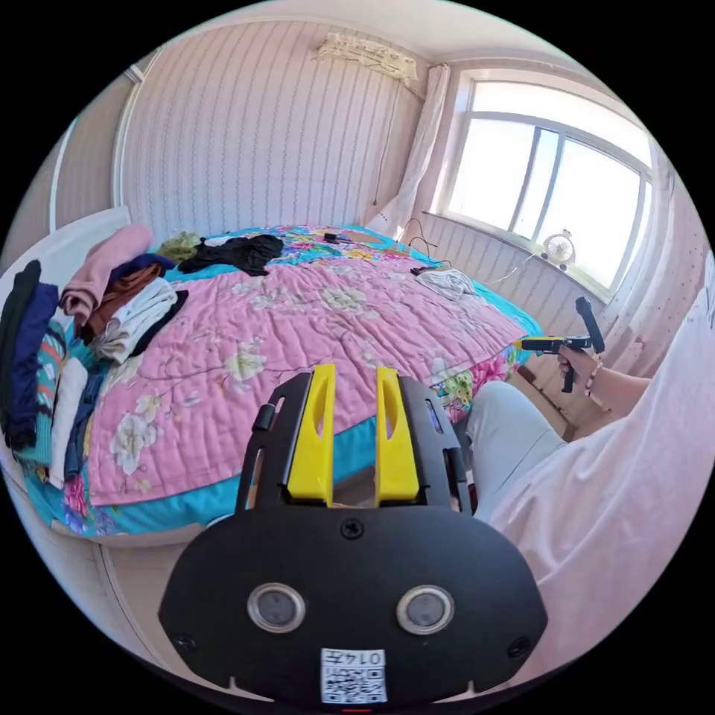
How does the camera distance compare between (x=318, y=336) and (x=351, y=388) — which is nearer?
(x=351, y=388)

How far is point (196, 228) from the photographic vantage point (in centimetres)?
124.4

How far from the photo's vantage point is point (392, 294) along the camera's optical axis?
0.784 meters

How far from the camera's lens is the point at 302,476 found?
64 mm

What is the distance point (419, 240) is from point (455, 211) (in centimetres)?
52.4

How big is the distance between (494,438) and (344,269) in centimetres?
85.1

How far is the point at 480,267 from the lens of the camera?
157.3cm

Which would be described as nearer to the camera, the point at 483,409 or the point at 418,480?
the point at 418,480

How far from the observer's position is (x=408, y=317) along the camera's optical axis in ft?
2.163

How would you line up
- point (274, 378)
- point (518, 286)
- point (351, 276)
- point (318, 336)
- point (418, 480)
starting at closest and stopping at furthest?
point (418, 480)
point (274, 378)
point (318, 336)
point (351, 276)
point (518, 286)

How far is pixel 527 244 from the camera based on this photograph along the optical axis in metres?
1.227

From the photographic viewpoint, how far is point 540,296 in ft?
3.931

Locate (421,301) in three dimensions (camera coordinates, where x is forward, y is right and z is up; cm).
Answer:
(77.9, 23.8, 25.2)

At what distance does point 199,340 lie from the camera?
441 millimetres

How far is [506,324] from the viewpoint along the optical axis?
782 millimetres

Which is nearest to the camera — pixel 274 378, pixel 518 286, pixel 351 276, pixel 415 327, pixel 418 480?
pixel 418 480

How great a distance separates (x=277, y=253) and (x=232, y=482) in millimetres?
1103

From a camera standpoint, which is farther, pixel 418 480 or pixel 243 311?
pixel 243 311

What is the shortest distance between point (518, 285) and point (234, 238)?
6.990 ft

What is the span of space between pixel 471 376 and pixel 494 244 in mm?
1579

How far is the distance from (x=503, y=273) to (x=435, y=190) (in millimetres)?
1136

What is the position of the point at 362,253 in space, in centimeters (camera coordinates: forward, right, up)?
(118.0, 1.1, 68.7)

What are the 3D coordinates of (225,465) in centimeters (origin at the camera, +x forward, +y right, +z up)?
(28.0, -22.3, -16.4)
